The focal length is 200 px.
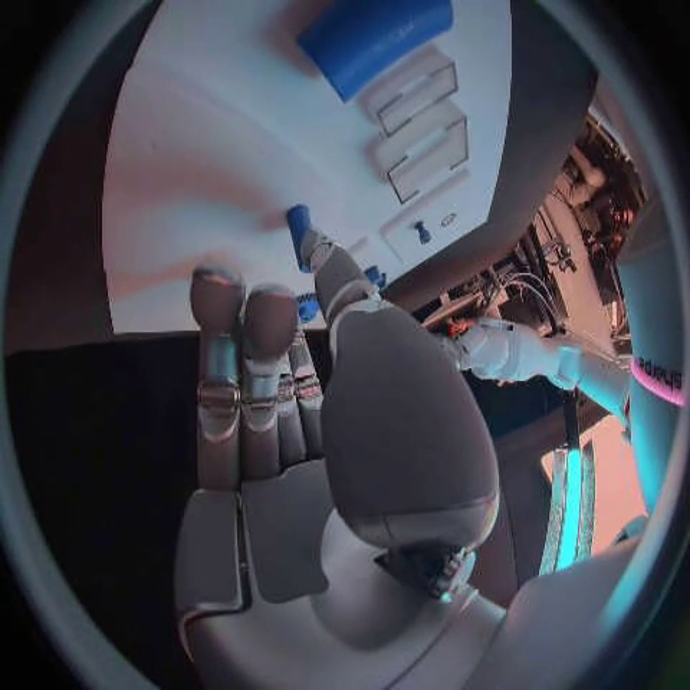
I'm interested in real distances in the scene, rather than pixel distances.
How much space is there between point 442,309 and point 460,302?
0.618 feet

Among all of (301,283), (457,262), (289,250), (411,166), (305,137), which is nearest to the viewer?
(305,137)

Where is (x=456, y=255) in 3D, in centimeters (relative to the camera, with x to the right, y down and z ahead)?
(24.7, -15.0, 35.1)

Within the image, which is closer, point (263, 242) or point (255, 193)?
point (255, 193)

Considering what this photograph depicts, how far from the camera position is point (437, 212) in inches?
7.49

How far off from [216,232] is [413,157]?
0.512 feet

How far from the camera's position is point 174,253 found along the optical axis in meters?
0.11

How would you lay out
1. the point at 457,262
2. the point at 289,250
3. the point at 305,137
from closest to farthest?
1. the point at 305,137
2. the point at 289,250
3. the point at 457,262

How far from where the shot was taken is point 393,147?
101 mm

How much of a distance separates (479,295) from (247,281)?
1.76 m

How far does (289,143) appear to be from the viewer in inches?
3.48

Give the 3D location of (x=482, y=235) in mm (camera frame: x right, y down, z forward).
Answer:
(282, -172, 298)

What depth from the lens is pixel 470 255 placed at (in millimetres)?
378

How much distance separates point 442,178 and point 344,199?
10.3 cm

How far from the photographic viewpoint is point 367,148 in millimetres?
108

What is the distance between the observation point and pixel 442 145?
0.347 ft

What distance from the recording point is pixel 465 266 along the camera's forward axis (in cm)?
44.2

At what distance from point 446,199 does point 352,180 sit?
120mm

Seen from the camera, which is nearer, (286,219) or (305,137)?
(305,137)

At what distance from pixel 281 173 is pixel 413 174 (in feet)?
0.34

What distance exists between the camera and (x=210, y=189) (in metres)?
0.09

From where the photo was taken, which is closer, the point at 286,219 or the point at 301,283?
the point at 286,219

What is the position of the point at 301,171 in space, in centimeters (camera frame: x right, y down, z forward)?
(-2.5, -9.1, 10.8)
